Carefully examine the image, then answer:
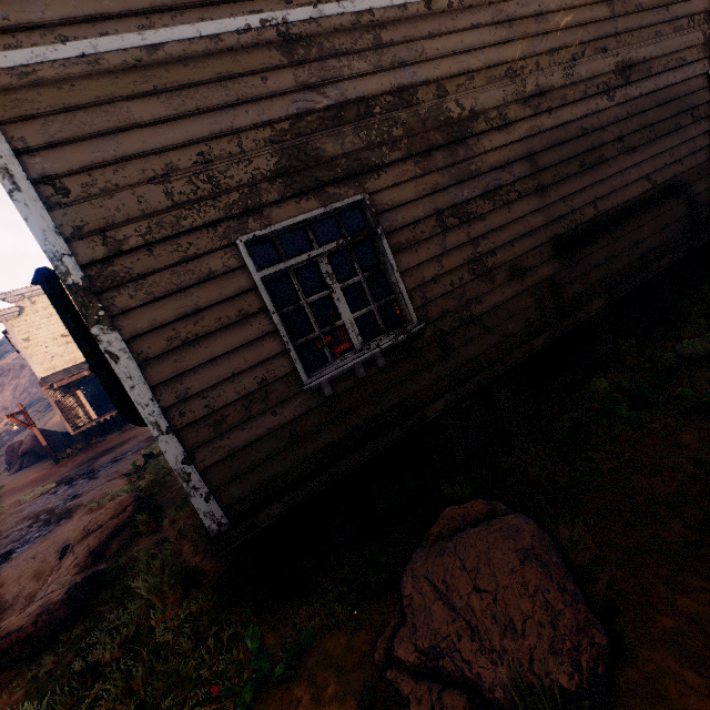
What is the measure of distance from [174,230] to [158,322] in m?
0.79

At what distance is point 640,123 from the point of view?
5.17 m

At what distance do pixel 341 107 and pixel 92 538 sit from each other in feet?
25.6

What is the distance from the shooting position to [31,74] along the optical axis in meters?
2.60

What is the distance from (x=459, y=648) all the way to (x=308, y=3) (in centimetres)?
543

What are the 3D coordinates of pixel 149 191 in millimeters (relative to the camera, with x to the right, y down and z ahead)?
(-1684, -1339, 2904)

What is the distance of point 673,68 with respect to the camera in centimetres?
540

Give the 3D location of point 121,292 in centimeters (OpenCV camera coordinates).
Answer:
(-189, -51, 288)

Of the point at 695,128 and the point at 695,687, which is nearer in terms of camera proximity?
the point at 695,687

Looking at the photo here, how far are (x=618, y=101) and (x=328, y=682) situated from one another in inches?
296

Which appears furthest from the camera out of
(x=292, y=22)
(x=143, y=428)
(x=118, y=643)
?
(x=143, y=428)

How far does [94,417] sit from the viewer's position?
20625mm

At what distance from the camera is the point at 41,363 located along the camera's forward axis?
63.6 ft

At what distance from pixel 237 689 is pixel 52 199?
3971 mm

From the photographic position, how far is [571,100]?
4629mm

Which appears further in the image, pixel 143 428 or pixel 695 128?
pixel 143 428

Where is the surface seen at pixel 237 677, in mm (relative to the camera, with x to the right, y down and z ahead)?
(-988, 2722, 2998)

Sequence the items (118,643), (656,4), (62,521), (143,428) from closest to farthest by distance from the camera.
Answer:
1. (118,643)
2. (656,4)
3. (62,521)
4. (143,428)

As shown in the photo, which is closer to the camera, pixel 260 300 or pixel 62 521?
pixel 260 300

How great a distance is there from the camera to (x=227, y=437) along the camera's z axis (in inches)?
128

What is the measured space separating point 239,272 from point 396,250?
164cm

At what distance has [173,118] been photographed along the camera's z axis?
9.68ft

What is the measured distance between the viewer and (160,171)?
295 cm
